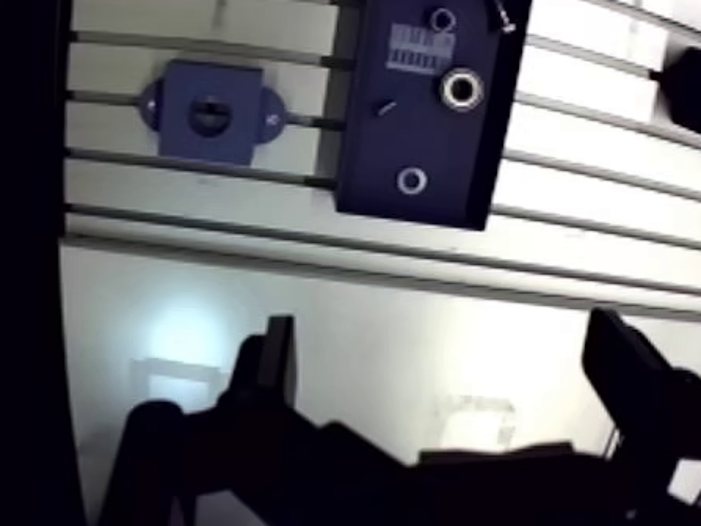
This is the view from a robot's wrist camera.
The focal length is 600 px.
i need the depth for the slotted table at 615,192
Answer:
20.3 in.
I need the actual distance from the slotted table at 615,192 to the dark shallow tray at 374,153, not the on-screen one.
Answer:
9.0 in.
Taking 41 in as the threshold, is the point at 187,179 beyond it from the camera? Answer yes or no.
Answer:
No.
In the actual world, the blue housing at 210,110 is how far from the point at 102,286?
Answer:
7.3 in.
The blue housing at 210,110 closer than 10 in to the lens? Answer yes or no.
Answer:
No.
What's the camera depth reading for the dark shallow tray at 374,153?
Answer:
18.9 in.
